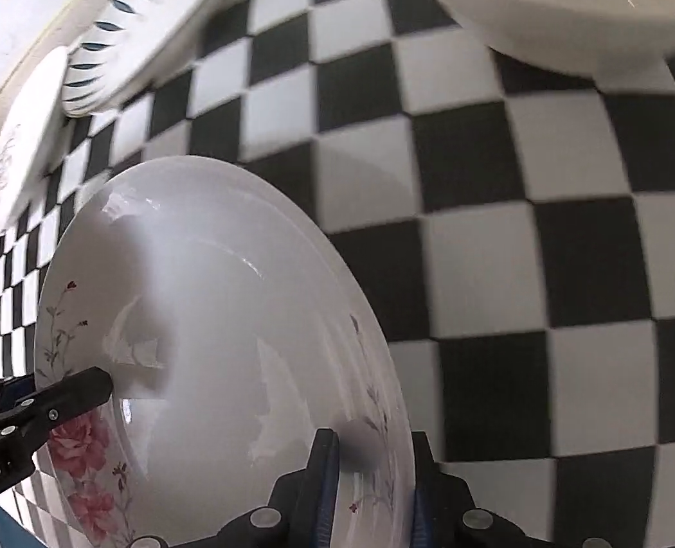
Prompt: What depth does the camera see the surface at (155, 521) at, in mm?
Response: 155 mm

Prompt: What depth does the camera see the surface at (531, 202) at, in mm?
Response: 135 mm

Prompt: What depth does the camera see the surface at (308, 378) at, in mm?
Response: 131 mm

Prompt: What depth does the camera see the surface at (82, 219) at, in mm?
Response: 148 mm

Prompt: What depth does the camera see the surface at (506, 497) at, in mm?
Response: 121 mm

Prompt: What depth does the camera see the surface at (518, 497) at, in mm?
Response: 120 mm

